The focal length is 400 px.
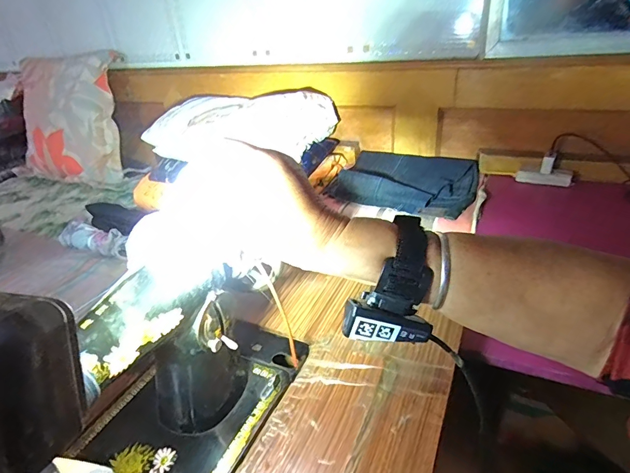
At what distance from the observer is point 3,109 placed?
1466 millimetres

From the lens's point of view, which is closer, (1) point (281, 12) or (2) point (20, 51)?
(1) point (281, 12)

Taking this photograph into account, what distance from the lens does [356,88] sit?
1.067 metres

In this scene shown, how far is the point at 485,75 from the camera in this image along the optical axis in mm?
937

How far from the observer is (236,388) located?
0.456 metres

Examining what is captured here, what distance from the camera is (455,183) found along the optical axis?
0.968m

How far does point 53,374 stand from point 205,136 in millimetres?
956

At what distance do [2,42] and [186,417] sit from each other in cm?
179.1

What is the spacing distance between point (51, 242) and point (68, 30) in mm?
841

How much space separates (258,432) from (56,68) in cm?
155.0

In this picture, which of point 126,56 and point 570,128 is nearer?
point 570,128

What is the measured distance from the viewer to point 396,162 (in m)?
1.068

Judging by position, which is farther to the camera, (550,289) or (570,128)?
(570,128)

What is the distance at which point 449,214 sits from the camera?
0.833 meters

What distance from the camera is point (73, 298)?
0.859 m

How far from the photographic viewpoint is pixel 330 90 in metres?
1.095

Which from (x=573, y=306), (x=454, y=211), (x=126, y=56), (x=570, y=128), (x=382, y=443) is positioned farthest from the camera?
(x=126, y=56)

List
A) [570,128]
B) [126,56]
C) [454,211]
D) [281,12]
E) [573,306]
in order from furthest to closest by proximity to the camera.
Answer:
[126,56]
[281,12]
[570,128]
[454,211]
[573,306]

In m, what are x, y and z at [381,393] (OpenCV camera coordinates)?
(0.072, 0.172, 0.434)

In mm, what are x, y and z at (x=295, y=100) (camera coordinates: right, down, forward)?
(-48, -334, 973)

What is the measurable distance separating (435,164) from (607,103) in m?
0.389

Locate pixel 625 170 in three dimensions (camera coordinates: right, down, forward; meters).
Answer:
(0.695, -0.148, 0.889)

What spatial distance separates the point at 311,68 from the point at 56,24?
3.333 ft
